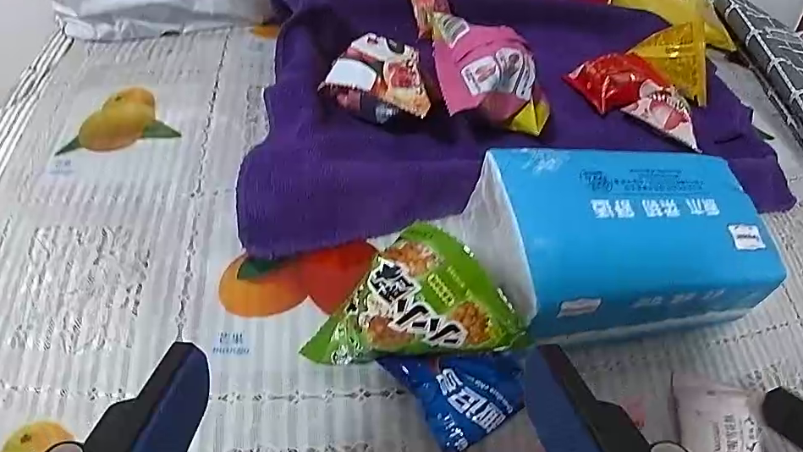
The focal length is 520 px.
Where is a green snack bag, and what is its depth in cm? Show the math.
Location: (418, 305)
Opposite edges: (404, 230), (414, 354)
Size in the image = sqrt((414 - 404)**2 + (354 - 230)**2) = 124 px
Physical size ~ 4.9 cm
Distance from the camera = focal length * physical size / size in the image = 520 * 4.9 / 124 = 20.5 cm
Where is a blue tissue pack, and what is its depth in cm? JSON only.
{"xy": [621, 238], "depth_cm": 20.2}
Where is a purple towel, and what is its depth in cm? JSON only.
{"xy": [342, 179], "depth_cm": 24.6}
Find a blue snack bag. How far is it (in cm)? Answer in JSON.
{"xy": [460, 399], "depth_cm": 19.5}
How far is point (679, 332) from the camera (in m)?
0.239
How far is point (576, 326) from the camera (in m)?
0.201
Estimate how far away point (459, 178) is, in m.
0.256
